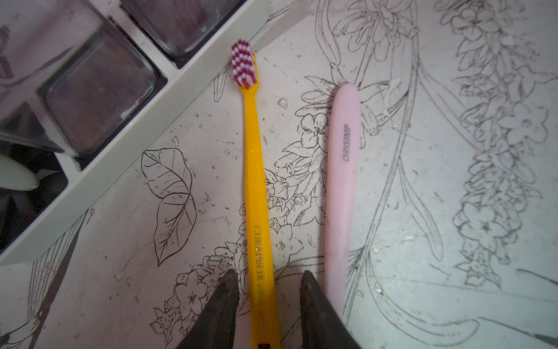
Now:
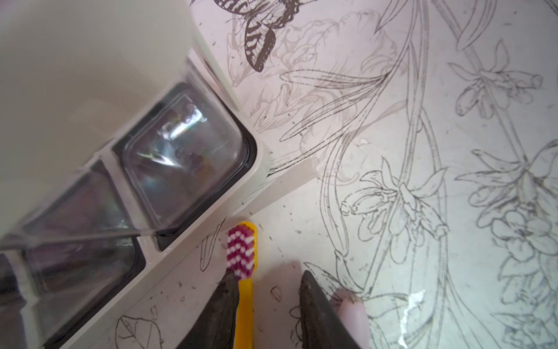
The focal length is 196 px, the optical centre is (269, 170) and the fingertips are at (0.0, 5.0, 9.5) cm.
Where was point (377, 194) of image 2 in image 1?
[362, 16]
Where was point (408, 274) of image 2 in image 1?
[389, 67]
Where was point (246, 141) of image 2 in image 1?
out of view
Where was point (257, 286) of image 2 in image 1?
[265, 102]
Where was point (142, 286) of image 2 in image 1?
[164, 110]
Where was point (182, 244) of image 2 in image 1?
[195, 64]
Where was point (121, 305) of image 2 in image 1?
[145, 124]
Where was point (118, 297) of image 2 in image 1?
[146, 113]
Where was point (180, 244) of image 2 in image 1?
[194, 64]
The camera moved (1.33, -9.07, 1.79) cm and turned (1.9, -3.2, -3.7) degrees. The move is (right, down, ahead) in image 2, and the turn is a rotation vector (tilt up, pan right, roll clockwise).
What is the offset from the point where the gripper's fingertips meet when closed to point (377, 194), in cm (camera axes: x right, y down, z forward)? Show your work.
In image 1: (362, 16)
Lens distortion: small
With the camera's turn undone = (362, 16) rotated by (-1.9, 3.2, 3.7) degrees = (383, 29)
Shift in y = 29 - 194 = -165 px
Pixels from centre = 29 - 170 = -141 px
Depth = (focal length × move down - pixels from centre × move ahead) / shift = (196 × (-9.07) - (-141) × 1.79) / (-165) = (-1777.72 - (-252.39)) / (-165) = -1525.33 / (-165) = 9.2 cm
Right of the camera = (x - centre x) × depth / focal length = (377 - 269) × 9.2 / 196 = 5.1 cm
Down from the camera = (y - centre y) × depth / focal length = (194 - 170) × 9.2 / 196 = 1.1 cm
Offset = (right, down, depth) - fingertips = (5.1, 1.1, 9.2) - (0.0, 5.0, 9.5) = (5.1, -3.9, -0.3) cm
Between the fingers? no
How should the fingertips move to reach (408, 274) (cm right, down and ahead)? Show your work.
In image 1: (389, 67)
Lens distortion: small
With the camera's turn undone = (389, 67) rotated by (-1.9, 3.2, 3.7) degrees = (409, 80)
Shift in y = 80 - 274 = -194 px
Pixels from centre = 80 - 170 = -90 px
Depth = (focal length × move down - pixels from centre × move ahead) / shift = (196 × (-9.07) - (-90) × 1.79) / (-194) = (-1777.72 - (-161.1)) / (-194) = -1616.62 / (-194) = 8.3 cm
Right of the camera ≈ 6.0 cm
Down from the camera ≈ 4.2 cm
Offset = (right, down, depth) - fingertips = (6.0, 4.2, 8.3) - (0.0, 5.0, 9.5) = (6.0, -0.8, -1.2) cm
Between the fingers? no
